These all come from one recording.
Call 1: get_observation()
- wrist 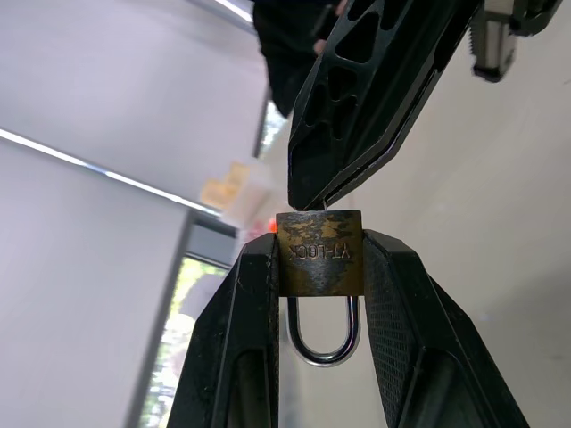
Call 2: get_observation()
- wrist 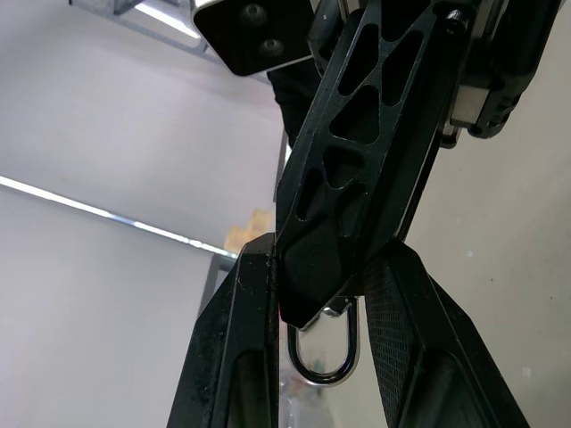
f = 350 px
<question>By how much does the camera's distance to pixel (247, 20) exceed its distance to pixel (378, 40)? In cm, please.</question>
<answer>about 4.3 cm</answer>
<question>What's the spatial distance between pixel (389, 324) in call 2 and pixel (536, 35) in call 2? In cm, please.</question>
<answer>about 8.0 cm</answer>
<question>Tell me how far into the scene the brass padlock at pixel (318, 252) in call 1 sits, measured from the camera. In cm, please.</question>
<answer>about 9.5 cm</answer>
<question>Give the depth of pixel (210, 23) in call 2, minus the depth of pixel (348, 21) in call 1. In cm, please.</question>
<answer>3.8 cm</answer>
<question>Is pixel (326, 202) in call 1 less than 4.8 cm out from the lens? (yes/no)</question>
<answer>no</answer>
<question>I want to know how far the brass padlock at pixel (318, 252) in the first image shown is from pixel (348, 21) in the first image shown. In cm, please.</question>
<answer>about 5.8 cm</answer>
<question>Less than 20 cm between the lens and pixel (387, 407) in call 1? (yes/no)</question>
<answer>yes</answer>
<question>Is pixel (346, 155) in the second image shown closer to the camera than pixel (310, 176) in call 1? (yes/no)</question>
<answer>yes</answer>
